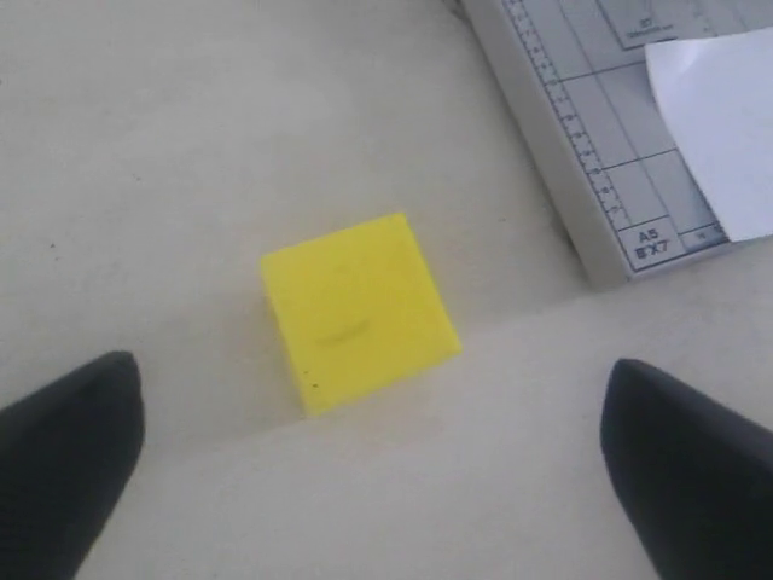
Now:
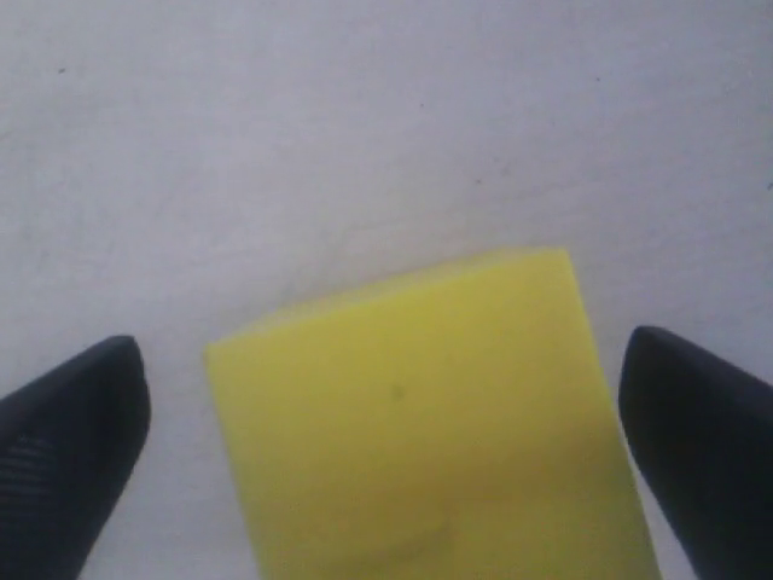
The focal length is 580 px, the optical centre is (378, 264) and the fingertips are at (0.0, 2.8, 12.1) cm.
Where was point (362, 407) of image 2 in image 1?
[326, 276]
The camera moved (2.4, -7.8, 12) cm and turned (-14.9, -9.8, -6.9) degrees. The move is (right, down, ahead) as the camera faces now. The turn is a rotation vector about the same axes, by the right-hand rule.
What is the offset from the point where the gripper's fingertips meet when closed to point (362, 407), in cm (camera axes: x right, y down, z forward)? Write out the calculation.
In image 1: (326, 276)
Lens distortion: small
With the camera's turn undone = (326, 276) rotated by (14.9, 9.8, 6.9) degrees = (434, 122)
Shift in y = 122 - 407 = -285 px
Pixels from centre = 122 - 264 = -142 px
Depth = (focal length * move down - pixels from centre * move ahead) / shift = (580 * (-7.8) - (-142) * 12) / (-285) = (-4524 - (-1704)) / (-285) = -2820 / (-285) = 9.9 cm
Right of the camera = (x - centre x) * depth / focal length = (362 - 378) * 9.9 / 580 = -0.3 cm
Down from the camera = (y - centre y) * depth / focal length = (407 - 264) * 9.9 / 580 = 2.4 cm
From the fingertips = (right, down, depth) - fingertips = (-0.3, 2.4, 9.9) - (0.0, 2.8, 12.1) = (-0.3, -0.4, -2.2) cm
Between the fingers? maybe
